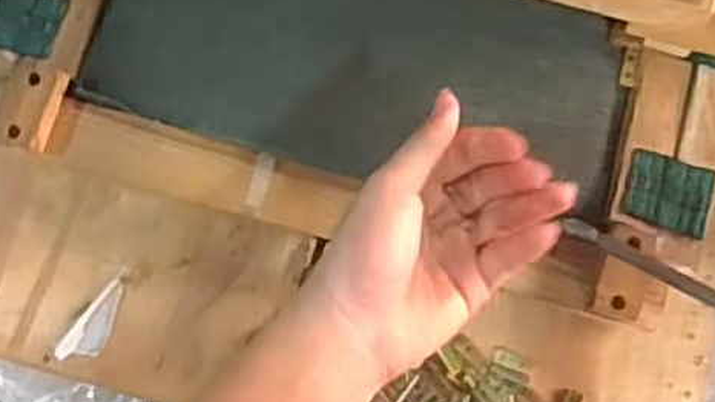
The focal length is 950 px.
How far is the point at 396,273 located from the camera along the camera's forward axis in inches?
17.87

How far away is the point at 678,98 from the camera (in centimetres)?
63.1

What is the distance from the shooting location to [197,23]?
65.0cm

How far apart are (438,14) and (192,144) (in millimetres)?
186

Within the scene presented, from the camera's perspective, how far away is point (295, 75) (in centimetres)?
63.5

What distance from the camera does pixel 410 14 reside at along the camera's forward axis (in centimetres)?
63.2

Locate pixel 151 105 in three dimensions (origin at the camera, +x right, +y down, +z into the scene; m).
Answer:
(-0.138, -0.065, 0.642)

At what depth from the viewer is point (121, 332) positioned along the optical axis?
26.68 inches

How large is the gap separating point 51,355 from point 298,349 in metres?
0.298

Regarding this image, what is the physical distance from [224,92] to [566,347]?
293 millimetres

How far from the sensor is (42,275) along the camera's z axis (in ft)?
2.229

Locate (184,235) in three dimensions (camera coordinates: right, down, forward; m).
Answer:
(-0.122, 0.024, 0.680)

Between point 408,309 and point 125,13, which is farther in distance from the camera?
point 125,13

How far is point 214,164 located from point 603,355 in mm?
297

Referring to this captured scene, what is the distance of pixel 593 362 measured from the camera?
2.131 ft

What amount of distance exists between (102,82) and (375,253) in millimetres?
285

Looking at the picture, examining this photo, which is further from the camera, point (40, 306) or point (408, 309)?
point (40, 306)

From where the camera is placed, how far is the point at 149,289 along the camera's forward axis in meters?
0.679

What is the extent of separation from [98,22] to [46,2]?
0.134 ft

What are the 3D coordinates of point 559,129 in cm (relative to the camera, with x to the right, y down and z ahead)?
(13.5, -4.8, 62.3)
